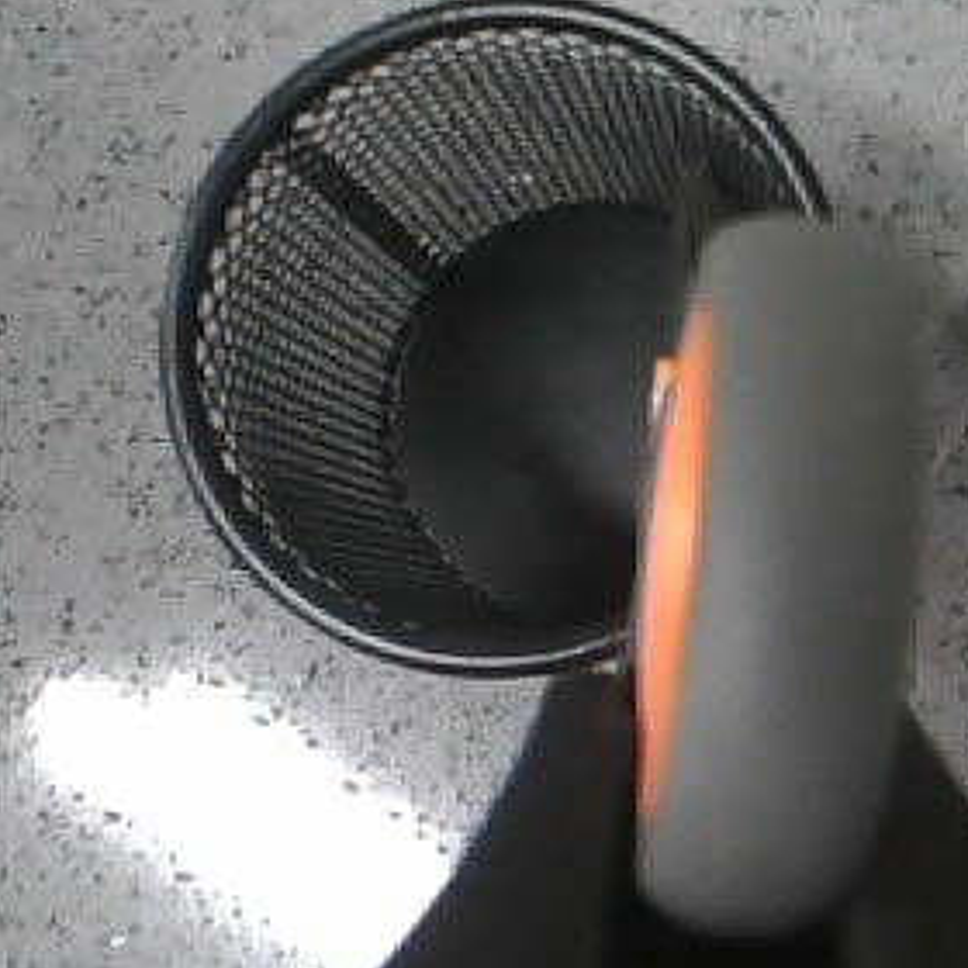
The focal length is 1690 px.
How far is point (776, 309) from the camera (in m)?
0.08
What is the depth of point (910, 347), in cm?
8.1
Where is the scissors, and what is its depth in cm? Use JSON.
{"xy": [765, 582], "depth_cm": 7.4}
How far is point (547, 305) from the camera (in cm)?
30.5
